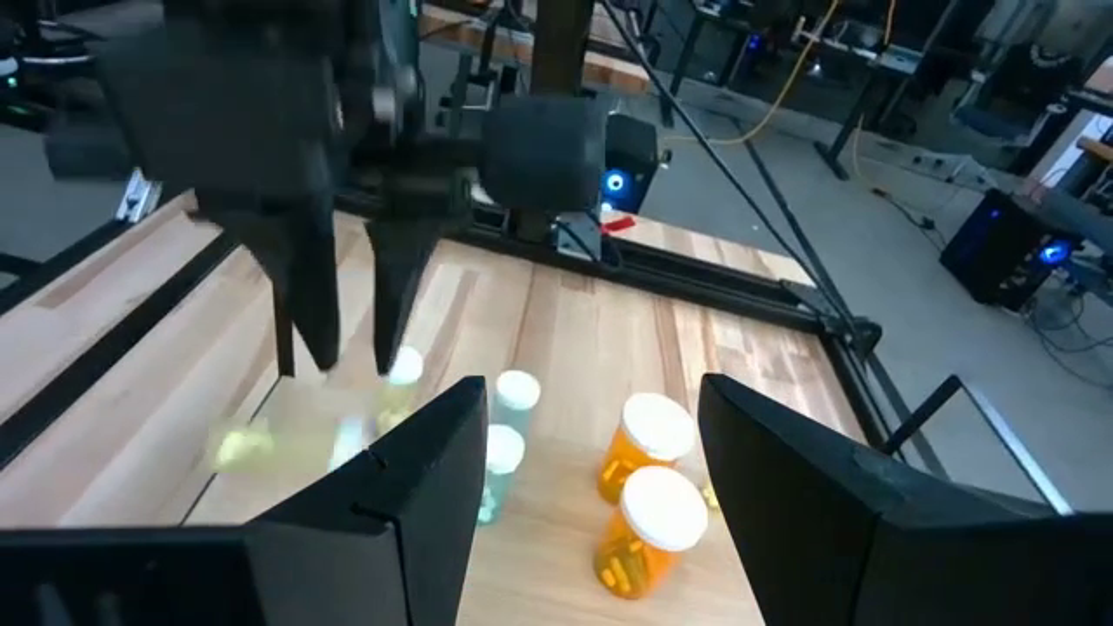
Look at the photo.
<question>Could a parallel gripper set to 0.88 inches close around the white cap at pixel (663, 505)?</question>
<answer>No</answer>
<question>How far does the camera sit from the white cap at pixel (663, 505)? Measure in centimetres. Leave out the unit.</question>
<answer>28.7</answer>
